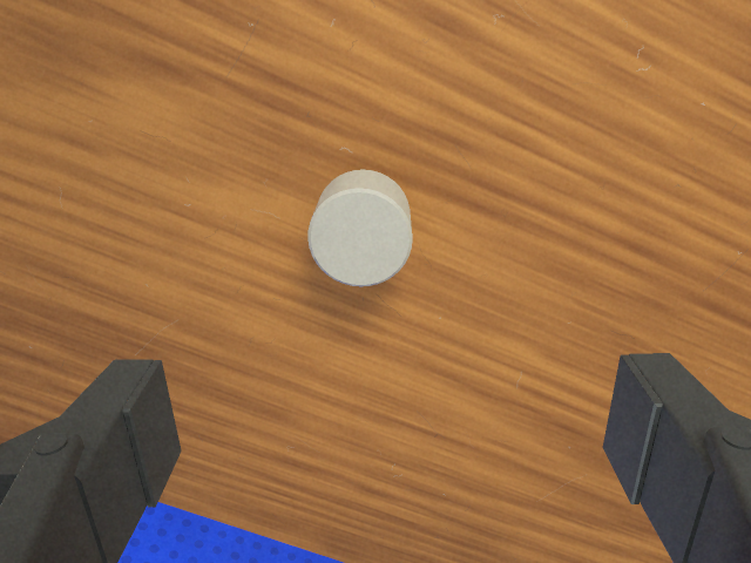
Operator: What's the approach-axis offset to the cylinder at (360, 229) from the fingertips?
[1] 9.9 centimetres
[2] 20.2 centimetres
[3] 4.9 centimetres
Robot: [1]
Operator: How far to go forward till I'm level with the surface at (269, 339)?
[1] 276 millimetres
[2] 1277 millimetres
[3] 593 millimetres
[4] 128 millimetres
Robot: [4]
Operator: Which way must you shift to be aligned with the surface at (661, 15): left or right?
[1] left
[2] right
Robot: [2]
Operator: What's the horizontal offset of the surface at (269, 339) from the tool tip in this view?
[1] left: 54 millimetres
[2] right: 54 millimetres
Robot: [1]
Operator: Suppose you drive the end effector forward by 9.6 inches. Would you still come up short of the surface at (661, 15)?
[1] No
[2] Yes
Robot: [1]
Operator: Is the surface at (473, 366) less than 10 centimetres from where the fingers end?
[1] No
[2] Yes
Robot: [1]
